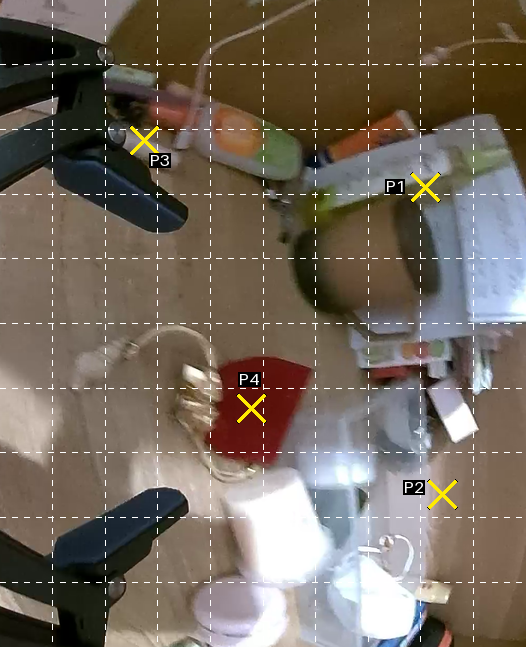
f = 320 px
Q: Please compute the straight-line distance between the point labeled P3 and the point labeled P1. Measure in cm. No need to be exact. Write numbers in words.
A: twenty-three centimetres
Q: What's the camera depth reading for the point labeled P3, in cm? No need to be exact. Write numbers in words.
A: eighteen centimetres
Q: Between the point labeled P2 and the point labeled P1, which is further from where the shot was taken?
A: the point labeled P2
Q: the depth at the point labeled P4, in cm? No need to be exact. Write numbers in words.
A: twenty centimetres
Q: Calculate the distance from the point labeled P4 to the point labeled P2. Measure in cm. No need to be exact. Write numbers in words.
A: thirty-seven centimetres
